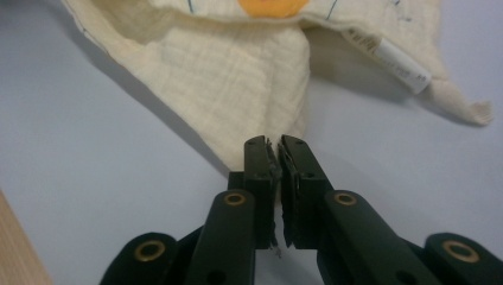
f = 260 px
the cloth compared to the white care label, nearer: The white care label.
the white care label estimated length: 4cm.
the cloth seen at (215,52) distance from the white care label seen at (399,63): 9cm.
